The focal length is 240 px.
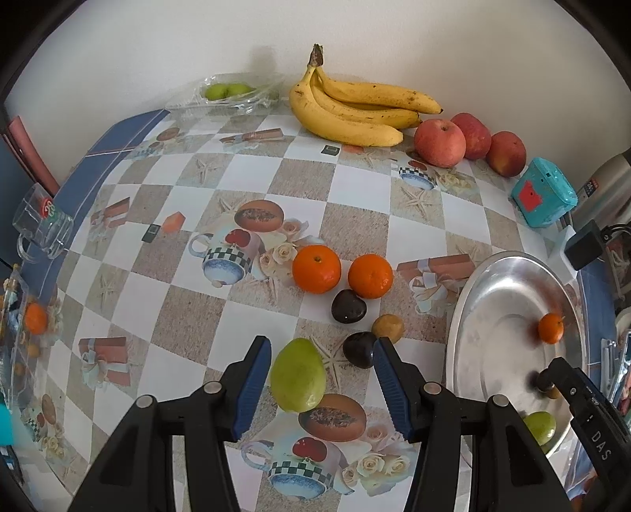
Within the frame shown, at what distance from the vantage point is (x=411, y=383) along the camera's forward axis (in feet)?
0.264

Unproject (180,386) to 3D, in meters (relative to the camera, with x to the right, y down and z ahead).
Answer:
(-0.120, 0.094, 0.168)

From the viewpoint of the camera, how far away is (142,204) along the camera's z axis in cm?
24.6

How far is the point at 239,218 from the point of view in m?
0.237

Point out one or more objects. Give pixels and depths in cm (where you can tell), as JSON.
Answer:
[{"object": "small brown fruit", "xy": [389, 327], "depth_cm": 17.4}, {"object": "green pear-shaped fruit", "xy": [298, 373], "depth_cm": 14.9}, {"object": "glass mug", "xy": [40, 224]}]

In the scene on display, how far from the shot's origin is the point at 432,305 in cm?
20.4

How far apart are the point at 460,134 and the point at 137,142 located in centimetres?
54.7

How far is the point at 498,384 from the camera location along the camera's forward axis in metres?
0.172

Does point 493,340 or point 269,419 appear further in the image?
point 493,340

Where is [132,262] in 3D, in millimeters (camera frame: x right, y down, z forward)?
(-212, -17, 214)

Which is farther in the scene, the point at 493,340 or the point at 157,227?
the point at 157,227

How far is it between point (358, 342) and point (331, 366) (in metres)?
0.034

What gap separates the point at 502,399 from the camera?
2.39 inches

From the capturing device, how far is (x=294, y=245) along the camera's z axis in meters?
0.226

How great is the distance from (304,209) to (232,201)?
0.268ft

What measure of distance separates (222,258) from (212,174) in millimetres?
125

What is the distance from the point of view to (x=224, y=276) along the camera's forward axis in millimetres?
212
